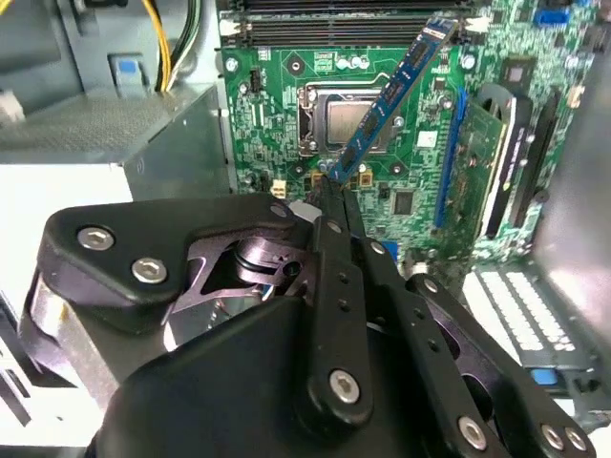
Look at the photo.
**40 centimetres: is point (16, 357) farther than that from the camera? Reply YES or NO.**
NO

**What's the distance to point (70, 394) from the camera position, in cm? Answer in a sentence.**
The depth of point (70, 394) is 20.2 centimetres.

**Depth estimate for point (463, 393), please. In cm, please. Answer in a sentence.**
The camera depth at point (463, 393) is 7.6 centimetres.

